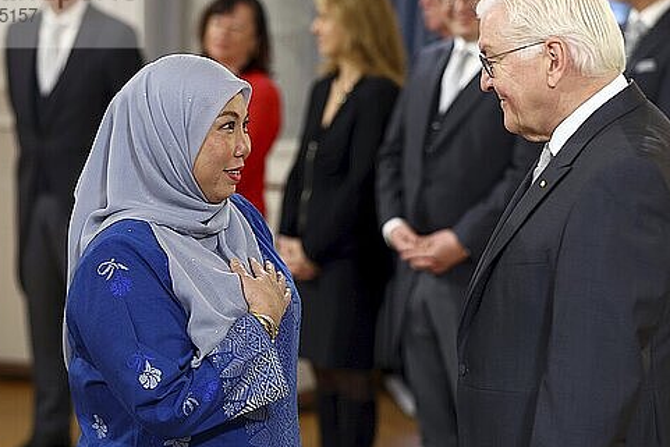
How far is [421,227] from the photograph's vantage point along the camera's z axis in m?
5.62

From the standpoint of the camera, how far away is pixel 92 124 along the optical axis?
19.9 feet

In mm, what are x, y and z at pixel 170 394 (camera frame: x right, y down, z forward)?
(-233, 243, 3124)

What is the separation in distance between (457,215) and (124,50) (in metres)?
0.93

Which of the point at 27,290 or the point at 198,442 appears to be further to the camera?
the point at 27,290

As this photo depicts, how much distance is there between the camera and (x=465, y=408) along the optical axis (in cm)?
346

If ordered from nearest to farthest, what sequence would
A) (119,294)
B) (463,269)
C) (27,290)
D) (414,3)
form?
(119,294) → (463,269) → (27,290) → (414,3)

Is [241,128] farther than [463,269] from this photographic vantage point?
No

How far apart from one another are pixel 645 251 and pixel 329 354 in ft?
9.37

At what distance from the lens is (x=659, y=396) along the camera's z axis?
10.6ft

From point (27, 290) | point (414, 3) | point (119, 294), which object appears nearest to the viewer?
point (119, 294)

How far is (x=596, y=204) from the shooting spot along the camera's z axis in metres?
3.13

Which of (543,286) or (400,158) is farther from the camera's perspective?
(400,158)

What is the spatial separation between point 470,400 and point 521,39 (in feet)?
1.89

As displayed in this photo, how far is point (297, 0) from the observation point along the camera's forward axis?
718 cm

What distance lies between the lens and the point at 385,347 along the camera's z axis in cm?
609

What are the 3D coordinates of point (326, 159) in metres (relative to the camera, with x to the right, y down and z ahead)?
(-0.02, -0.17, 5.93)

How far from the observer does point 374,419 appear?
602 cm

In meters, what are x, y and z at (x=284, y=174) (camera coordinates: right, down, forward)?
(-0.18, -0.17, 7.91)

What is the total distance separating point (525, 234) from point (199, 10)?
3.15m

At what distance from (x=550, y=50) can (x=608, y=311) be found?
409 millimetres

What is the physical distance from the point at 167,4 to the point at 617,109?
104 inches

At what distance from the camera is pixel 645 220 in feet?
10.2
